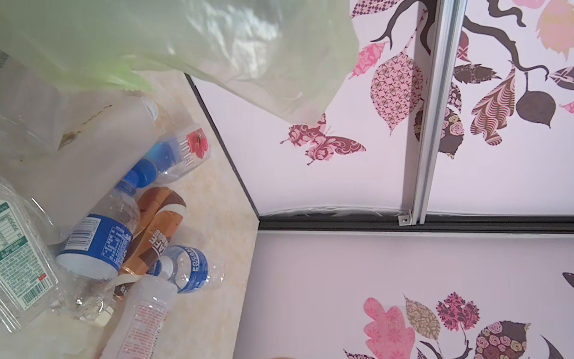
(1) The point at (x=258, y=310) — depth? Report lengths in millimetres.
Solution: 813 millimetres
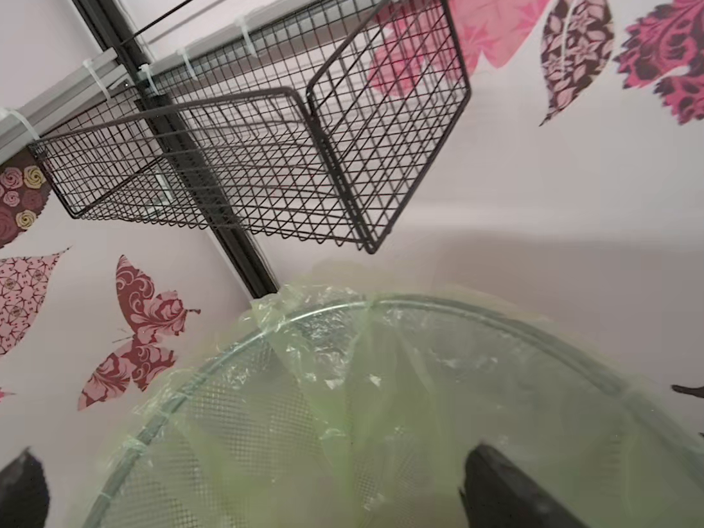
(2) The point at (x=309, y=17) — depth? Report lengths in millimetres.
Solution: 314 millimetres
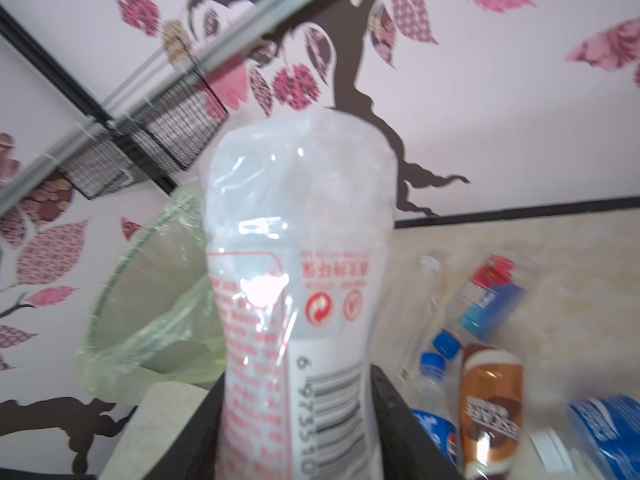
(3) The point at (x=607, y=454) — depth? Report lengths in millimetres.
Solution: 247 millimetres
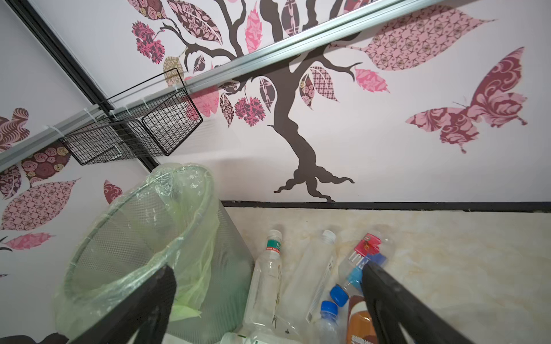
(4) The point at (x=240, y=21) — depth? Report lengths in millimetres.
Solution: 388 millimetres
